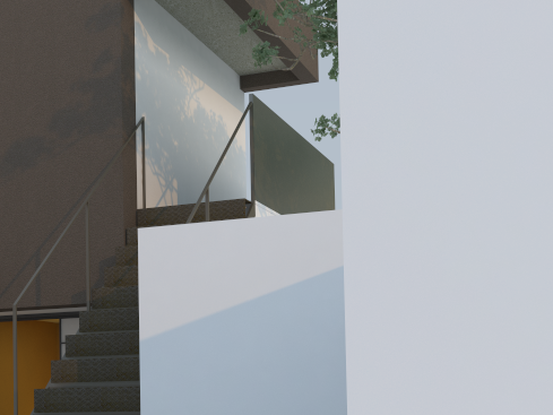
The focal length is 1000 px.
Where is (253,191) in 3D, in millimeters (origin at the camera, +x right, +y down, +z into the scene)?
(-218, -145, 9629)

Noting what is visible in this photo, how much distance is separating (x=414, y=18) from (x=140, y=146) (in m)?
7.75

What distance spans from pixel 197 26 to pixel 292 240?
17.6ft

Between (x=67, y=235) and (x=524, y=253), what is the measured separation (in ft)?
25.6

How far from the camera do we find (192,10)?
11051mm

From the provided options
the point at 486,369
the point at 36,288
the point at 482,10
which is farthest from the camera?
the point at 36,288

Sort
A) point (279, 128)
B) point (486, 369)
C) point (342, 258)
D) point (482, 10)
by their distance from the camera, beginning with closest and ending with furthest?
1. point (486, 369)
2. point (482, 10)
3. point (342, 258)
4. point (279, 128)

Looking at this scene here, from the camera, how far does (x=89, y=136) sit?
384 inches

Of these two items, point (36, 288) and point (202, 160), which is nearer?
point (36, 288)

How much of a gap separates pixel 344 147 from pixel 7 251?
7910mm

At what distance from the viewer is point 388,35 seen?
2482mm

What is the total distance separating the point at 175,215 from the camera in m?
9.62

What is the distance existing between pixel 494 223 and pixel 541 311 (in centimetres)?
22

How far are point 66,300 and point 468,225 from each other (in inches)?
301

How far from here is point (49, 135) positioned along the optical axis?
9896 mm

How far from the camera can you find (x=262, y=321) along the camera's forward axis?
262 inches

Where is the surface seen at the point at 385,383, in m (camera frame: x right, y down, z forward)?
(0.25, 0.41, 2.33)

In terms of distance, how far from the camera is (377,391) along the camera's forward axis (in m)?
2.34

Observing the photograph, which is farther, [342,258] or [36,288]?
[36,288]

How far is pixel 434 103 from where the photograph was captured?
7.94 ft

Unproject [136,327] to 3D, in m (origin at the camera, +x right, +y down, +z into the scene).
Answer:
(-1.16, 0.99, 8.22)

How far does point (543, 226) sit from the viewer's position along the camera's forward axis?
230 cm

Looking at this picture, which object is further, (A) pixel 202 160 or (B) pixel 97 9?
(A) pixel 202 160
